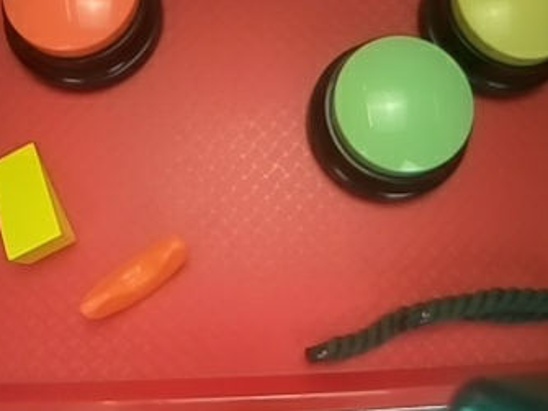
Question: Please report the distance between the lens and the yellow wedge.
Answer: 278 millimetres

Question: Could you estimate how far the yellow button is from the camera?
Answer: 292 millimetres

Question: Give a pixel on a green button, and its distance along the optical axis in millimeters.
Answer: [401, 112], 275 millimetres

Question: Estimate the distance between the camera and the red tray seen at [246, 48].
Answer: 313 millimetres

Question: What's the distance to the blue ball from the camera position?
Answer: Not in this picture

